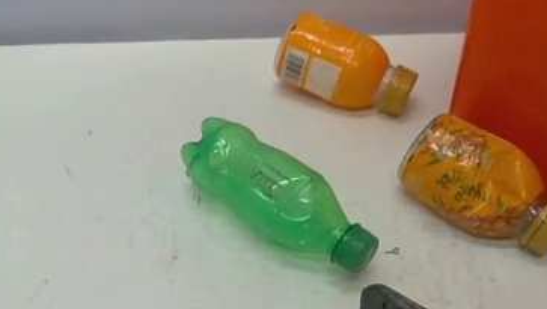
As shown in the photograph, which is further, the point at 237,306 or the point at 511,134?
the point at 511,134

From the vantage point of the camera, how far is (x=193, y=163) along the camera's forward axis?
1.600 feet

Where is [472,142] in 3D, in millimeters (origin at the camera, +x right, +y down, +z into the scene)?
(139, -7, 487)

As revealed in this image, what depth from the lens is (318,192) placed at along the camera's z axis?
0.46 meters

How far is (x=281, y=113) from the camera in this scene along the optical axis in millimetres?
599

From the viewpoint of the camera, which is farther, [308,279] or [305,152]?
[305,152]

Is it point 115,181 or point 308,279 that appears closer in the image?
point 308,279

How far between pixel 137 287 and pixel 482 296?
0.24 metres

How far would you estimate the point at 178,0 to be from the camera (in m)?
0.67

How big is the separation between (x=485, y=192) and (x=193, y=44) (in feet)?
1.08

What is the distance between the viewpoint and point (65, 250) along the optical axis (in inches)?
18.69

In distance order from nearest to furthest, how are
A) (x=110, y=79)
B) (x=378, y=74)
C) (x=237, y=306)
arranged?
(x=237, y=306)
(x=378, y=74)
(x=110, y=79)

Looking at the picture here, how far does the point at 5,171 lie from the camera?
535mm

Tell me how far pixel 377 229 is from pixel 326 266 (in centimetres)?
5.4

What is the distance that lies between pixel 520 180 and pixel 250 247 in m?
0.19

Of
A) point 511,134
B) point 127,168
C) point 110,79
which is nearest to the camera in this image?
point 511,134

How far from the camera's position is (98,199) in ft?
1.69

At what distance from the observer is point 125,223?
496mm

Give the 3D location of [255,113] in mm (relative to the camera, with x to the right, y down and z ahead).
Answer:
(-18, -36, 598)

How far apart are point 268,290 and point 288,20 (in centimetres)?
33.1

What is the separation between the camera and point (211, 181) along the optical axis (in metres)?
0.48

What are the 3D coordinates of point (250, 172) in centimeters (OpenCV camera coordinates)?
(-1.7, 1.3, 46.4)

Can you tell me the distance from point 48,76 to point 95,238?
22.3cm
